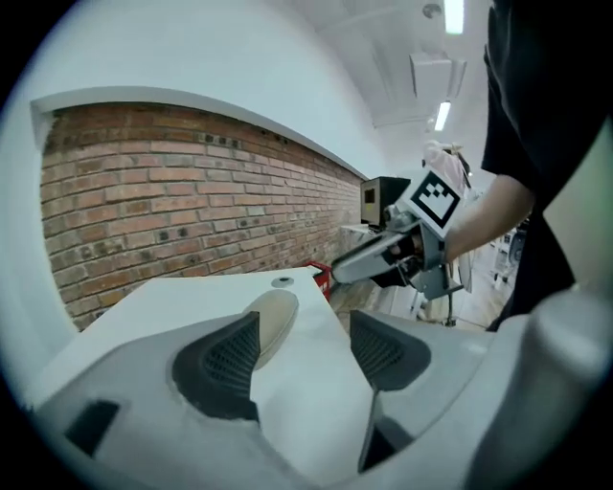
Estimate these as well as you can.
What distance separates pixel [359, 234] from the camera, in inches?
66.3 inches
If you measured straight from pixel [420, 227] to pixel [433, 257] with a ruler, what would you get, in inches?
1.5 inches
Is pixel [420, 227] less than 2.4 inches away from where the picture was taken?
No
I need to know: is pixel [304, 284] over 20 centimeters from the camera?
Yes
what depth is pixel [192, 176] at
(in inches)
18.9 inches
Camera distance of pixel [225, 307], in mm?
288 millimeters
